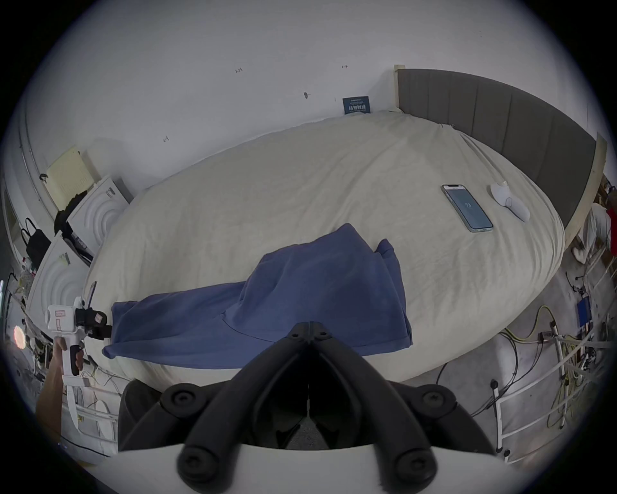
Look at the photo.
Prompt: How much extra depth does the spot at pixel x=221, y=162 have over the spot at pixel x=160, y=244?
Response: 31.2cm.

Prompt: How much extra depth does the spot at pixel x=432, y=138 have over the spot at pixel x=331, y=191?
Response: 9.2cm.

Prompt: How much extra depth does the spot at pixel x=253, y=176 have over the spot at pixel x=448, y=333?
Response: 35.2cm.

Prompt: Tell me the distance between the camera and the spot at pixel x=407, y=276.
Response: 23.8cm.

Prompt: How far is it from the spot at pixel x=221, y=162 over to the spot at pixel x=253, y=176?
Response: 35.7cm.

